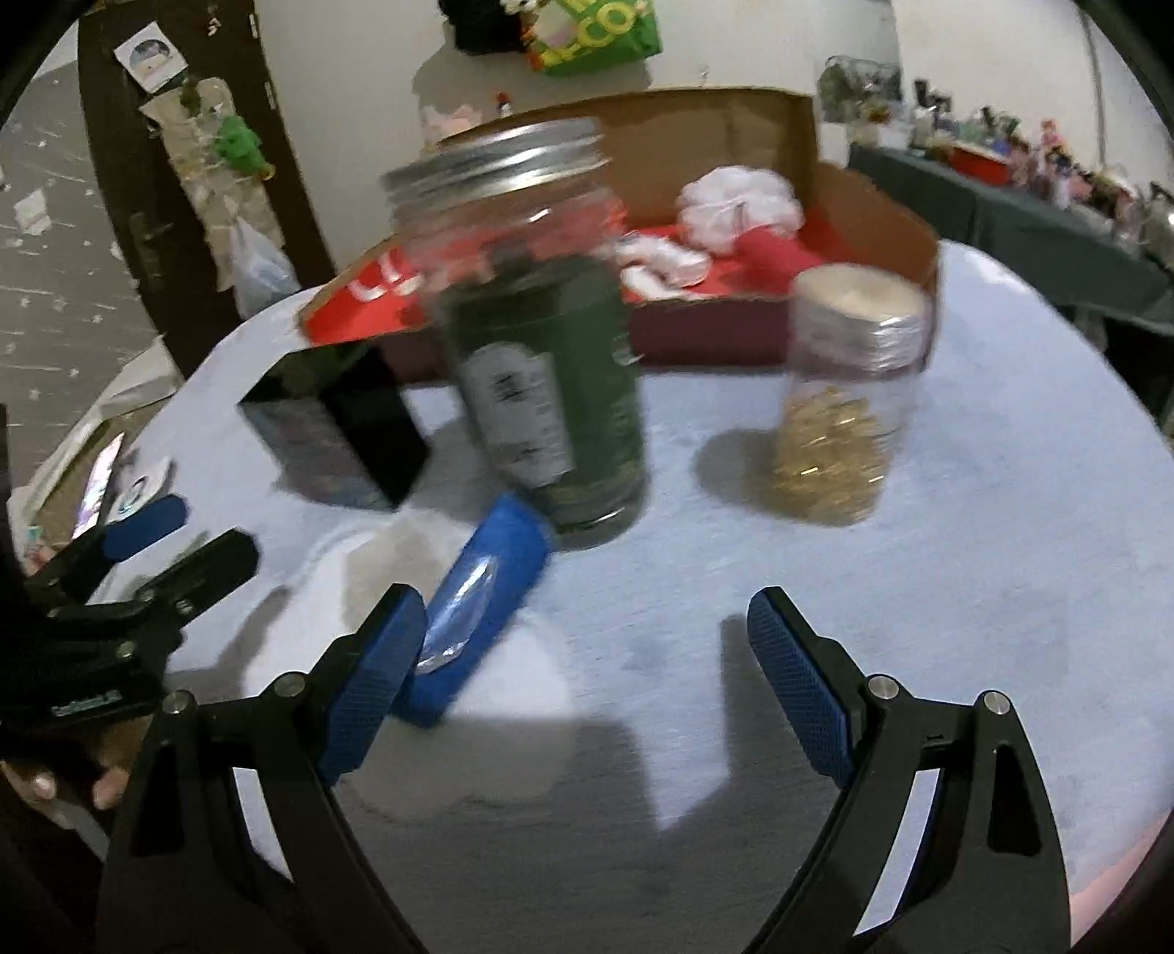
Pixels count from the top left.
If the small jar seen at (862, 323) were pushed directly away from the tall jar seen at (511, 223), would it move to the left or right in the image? Right.
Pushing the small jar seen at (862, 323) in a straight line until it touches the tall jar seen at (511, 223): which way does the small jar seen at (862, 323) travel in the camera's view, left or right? Left.
